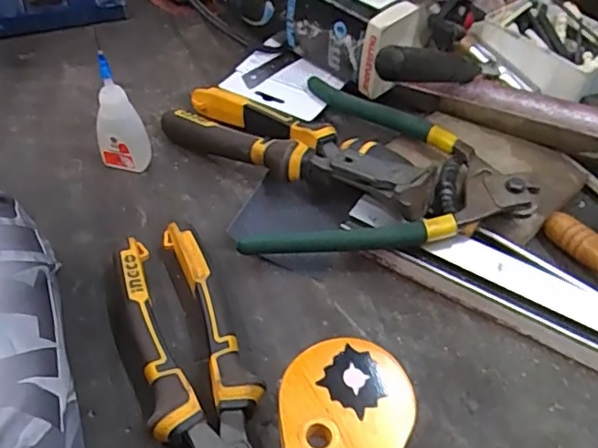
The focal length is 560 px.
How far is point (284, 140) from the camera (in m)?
0.380
